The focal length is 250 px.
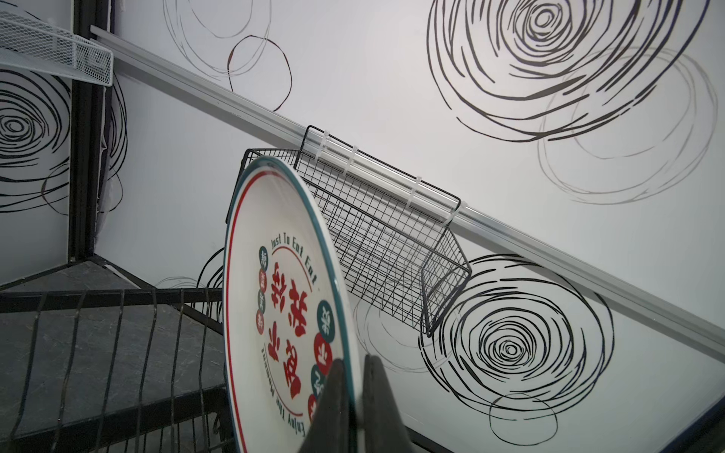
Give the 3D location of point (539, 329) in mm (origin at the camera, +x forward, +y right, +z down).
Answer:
(443, 324, 169)

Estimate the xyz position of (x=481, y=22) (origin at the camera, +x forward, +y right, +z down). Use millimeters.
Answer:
(348, 174, -262)

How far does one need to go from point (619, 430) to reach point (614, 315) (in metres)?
0.218

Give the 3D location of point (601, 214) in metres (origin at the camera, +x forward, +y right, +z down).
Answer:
(0.378, 0.368, -0.016)

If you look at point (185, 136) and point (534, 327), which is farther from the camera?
point (185, 136)

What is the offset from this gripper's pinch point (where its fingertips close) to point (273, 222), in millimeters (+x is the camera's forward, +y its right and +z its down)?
(53, -48, -53)

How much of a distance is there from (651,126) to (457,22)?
291 millimetres

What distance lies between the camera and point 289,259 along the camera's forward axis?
0.140 metres

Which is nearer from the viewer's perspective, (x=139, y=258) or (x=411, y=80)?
(x=411, y=80)

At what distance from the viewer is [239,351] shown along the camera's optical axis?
182mm

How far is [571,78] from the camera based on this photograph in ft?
1.128

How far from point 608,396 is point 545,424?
4.56 inches

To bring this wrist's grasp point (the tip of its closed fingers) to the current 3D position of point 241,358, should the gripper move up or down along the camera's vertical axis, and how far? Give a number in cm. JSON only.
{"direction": "down", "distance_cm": 3.7}

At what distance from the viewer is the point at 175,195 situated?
0.524 metres

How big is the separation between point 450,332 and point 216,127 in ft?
1.861

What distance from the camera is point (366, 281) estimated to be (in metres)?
0.489

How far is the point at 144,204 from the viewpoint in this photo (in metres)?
0.542

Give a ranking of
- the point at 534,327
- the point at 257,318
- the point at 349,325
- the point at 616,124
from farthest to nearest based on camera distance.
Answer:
the point at 534,327, the point at 616,124, the point at 257,318, the point at 349,325

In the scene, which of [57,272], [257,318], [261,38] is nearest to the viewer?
[257,318]

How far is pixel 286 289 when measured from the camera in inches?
5.68

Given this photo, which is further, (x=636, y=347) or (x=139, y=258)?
(x=139, y=258)

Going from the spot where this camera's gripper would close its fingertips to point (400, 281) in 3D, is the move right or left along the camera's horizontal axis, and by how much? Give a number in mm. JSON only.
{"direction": "right", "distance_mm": 84}

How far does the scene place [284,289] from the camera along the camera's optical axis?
14.6 centimetres

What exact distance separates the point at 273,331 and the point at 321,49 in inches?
15.81

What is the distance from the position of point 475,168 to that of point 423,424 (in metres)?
0.492

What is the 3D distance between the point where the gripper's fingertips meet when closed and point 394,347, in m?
0.459

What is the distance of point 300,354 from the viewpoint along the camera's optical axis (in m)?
0.134
